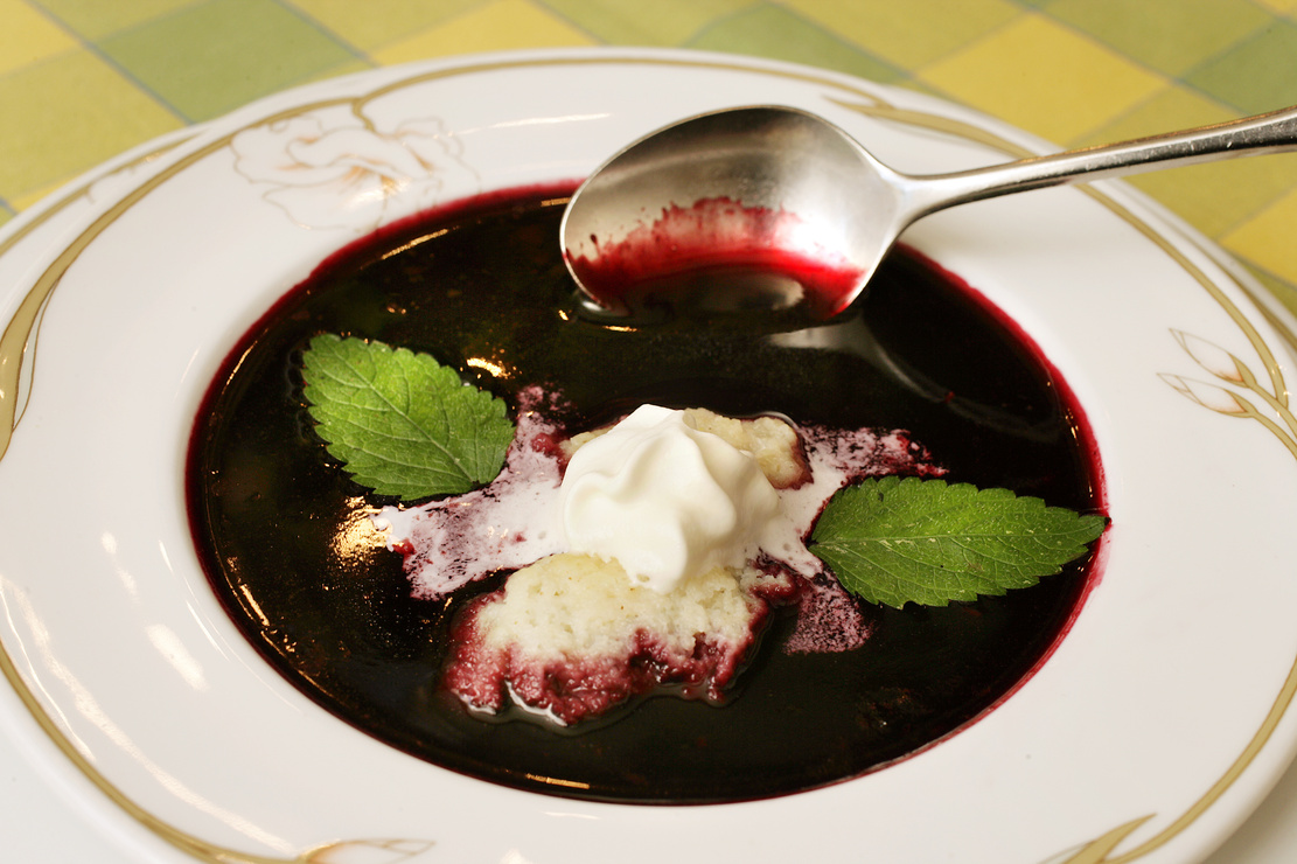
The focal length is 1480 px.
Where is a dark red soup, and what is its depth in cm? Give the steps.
Position in the image: (604, 373)
Opposite edges: (188, 476), (1089, 561)
Span in the image = √((1089 − 188)² + (561 − 476)²) = 905 px
Actual span ≈ 16.7 cm
Depth = focal length × actual span ÷ span in the image = 1480 × 16.7 ÷ 905 = 27.3 cm
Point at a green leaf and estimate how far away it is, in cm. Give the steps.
Position in the image: (943, 540)
Opposite edges: (810, 540), (1101, 532)
Span in the image = √((1101 − 810)² + (540 − 532)²) = 291 px
Actual span ≈ 5.2 cm
Depth = focal length × actual span ÷ span in the image = 1480 × 5.2 ÷ 291 = 26.4 cm
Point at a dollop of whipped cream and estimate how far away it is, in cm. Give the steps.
Position in the image: (668, 501)
Opposite edges: (564, 482), (790, 522)
Span in the image = √((790 − 564)² + (522 − 482)²) = 230 px
Actual span ≈ 3.9 cm
Depth = focal length × actual span ÷ span in the image = 1480 × 3.9 ÷ 230 = 25.1 cm
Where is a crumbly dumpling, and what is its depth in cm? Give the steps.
Position in the image: (620, 619)
Opposite edges: (469, 704), (804, 471)
Span in the image = √((804 − 469)² + (704 − 471)²) = 408 px
Actual span ≈ 6.8 cm
Depth = focal length × actual span ÷ span in the image = 1480 × 6.8 ÷ 408 = 24.7 cm
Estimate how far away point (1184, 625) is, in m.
0.25
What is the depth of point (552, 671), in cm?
24.4
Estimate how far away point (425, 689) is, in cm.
24.4
